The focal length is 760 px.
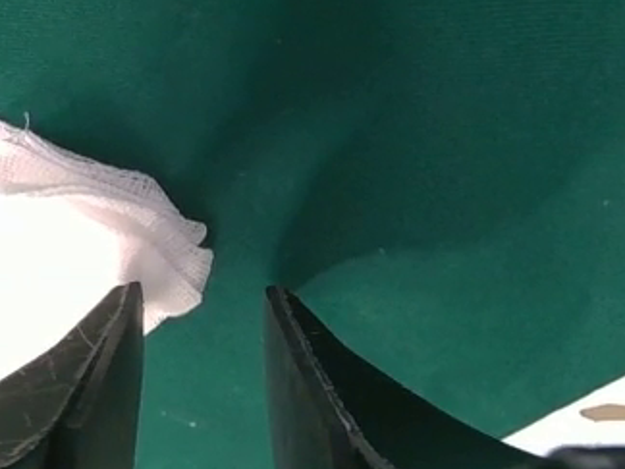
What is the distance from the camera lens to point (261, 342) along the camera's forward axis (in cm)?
16.8

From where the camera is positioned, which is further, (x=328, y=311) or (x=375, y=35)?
(x=328, y=311)

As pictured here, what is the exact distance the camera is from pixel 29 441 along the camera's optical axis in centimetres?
7.3

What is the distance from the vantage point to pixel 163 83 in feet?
0.39

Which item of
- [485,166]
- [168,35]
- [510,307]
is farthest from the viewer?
[510,307]

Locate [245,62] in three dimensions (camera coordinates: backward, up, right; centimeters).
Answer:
(-11.8, 2.7, -1.0)

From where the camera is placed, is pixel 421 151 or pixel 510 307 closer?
pixel 421 151

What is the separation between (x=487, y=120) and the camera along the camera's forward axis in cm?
12.7

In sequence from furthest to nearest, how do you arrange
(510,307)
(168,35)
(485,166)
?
(510,307) → (485,166) → (168,35)

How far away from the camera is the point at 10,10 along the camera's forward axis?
0.11 meters

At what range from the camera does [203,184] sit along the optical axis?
0.14m

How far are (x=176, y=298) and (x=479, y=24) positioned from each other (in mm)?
80

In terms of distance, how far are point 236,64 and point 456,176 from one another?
44 millimetres

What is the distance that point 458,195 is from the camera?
139 mm

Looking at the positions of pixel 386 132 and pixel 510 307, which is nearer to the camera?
pixel 386 132

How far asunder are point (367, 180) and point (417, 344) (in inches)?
1.87

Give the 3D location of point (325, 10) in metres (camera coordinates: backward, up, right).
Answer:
(-0.112, 0.033, 0.002)

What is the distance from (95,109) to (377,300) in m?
0.07

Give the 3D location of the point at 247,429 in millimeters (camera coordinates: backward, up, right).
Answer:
(-193, -49, -17)

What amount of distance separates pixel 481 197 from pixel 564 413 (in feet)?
0.25

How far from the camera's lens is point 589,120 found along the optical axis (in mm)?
127

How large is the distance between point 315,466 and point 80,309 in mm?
90

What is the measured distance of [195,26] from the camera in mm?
112
